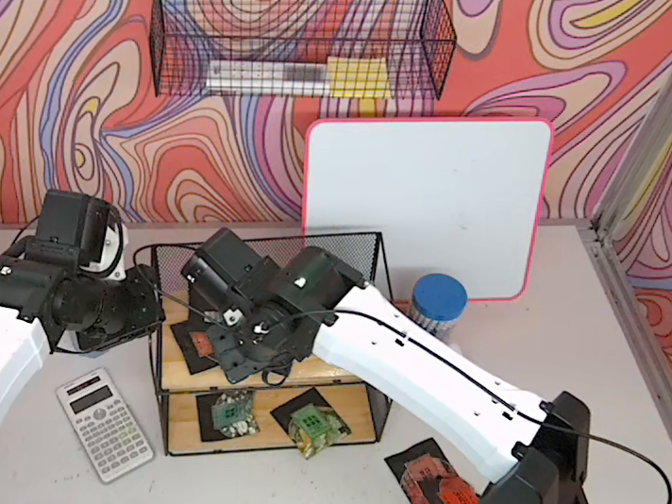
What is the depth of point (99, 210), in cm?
63.9
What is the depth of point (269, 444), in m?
0.946
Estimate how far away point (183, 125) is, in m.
1.112
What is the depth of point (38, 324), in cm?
53.5
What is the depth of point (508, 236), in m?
1.023
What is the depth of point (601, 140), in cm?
113.7
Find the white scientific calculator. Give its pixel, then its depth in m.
(101, 420), 0.971 m
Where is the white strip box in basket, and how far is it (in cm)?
(226, 80), 83.6 cm
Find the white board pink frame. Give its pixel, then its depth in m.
(467, 201), 0.998 m
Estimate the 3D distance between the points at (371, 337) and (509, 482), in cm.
14.4
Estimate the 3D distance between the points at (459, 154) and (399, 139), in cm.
8.7
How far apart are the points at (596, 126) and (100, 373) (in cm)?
87.9
